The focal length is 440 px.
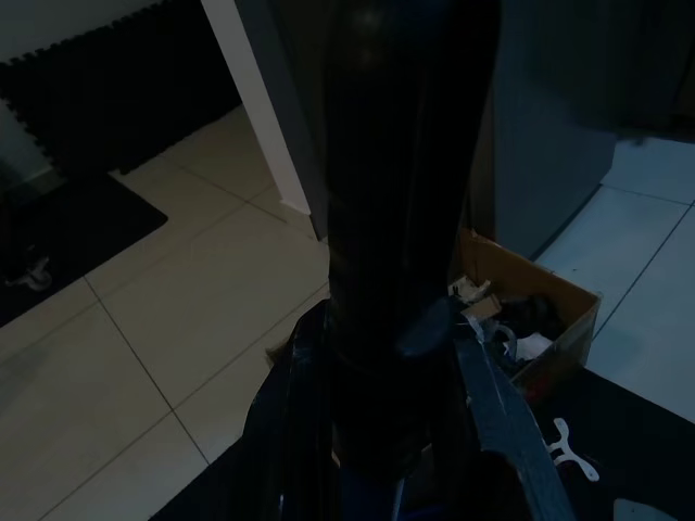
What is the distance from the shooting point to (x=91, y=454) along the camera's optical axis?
85.9cm

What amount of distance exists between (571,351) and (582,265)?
34.2cm

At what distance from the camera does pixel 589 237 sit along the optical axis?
99.5 centimetres

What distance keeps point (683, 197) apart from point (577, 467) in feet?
2.508

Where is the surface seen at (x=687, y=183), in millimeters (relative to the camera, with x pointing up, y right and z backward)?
(192, 840, -1048)

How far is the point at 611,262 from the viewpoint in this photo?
0.927 m

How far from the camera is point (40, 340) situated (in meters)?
1.155

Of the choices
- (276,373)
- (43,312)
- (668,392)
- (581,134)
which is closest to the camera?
(276,373)

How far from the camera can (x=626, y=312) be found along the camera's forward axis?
830 millimetres

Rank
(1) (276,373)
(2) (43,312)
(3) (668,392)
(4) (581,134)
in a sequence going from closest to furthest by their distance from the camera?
(1) (276,373), (3) (668,392), (4) (581,134), (2) (43,312)

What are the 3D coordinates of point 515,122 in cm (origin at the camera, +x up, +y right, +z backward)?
(23.4, 27.9, -71.3)

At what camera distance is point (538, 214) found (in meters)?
0.891

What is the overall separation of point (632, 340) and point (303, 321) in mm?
885

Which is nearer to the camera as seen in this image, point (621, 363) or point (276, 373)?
point (276, 373)

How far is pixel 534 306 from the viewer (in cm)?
74.0

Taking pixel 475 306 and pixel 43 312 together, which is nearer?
pixel 475 306

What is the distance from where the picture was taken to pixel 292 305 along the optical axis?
104.7 centimetres

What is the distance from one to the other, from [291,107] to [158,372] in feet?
2.286

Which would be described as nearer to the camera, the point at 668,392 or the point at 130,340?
the point at 668,392

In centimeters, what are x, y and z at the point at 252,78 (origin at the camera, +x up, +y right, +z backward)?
(41.8, -22.2, -97.2)

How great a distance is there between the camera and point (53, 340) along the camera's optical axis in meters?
1.145

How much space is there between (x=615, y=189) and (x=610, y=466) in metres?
0.747

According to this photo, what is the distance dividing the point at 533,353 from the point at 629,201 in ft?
1.961
